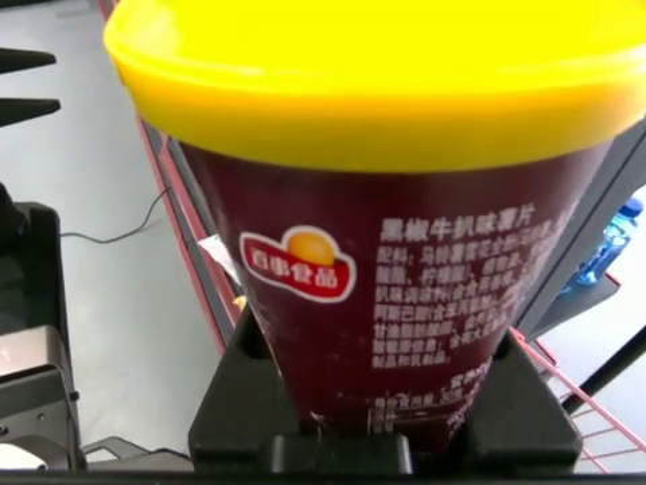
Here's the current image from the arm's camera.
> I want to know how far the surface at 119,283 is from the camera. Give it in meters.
1.382 meters.
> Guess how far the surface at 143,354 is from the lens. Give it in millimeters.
1227 millimeters.
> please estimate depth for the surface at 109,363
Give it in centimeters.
121.7 centimeters.
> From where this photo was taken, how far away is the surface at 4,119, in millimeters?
406 millimeters.
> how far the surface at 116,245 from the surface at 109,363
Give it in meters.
0.428 meters.
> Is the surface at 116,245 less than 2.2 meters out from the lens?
Yep.
